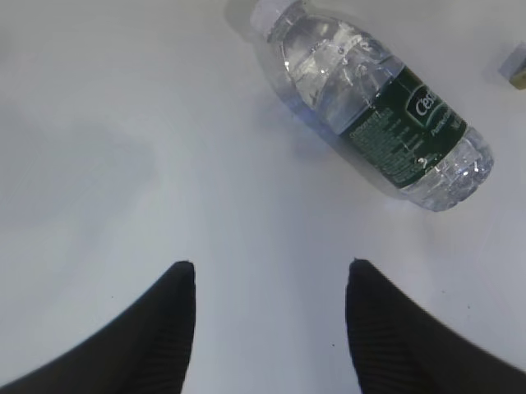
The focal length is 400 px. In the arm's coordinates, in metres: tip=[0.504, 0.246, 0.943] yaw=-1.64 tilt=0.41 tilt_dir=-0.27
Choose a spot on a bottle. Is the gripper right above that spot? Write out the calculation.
Bottle: pixel (346, 75)
Spot straight below the gripper: (247, 235)
Gap right in the picture ≈ 0.057 m
Gap up in the picture ≈ 0.101 m
Picture right, in the arm's axes = (cos(yaw), sin(yaw)) = (cos(-1.64), sin(-1.64)) = (-0.069, -0.998)
Picture up, in the arm's axes = (-sin(yaw), cos(yaw)) = (0.998, -0.069)
Move = gap right × picture right + gap up × picture up = 0.057 × (-0.069, -0.998) + 0.101 × (0.998, -0.069) = (0.097, -0.064) m
New position = tip + move = (0.504, 0.246) + (0.097, -0.064) = (0.601, 0.182) m
Length of the move = √(0.097² + (-0.064)²) = 0.116 m
Lined up (within 0.02 m)? 0.116 ≥ 0.02, so no
